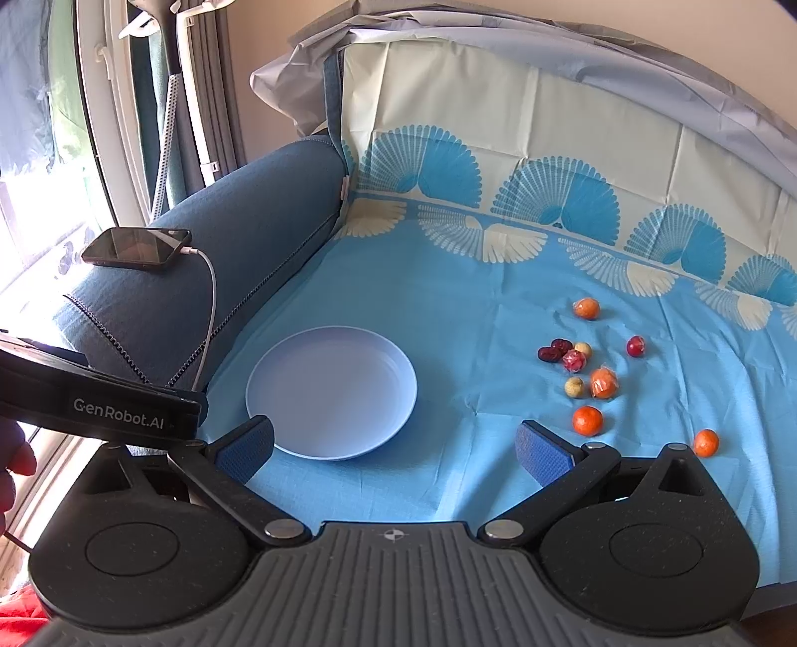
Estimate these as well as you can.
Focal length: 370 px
> Sweeping your eyes across from the right edge, would the phone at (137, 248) be seen before or after the midpoint?
after
> To tow the phone further from the centre of the photo, which side of it should the rope be tied to, left or right?
left
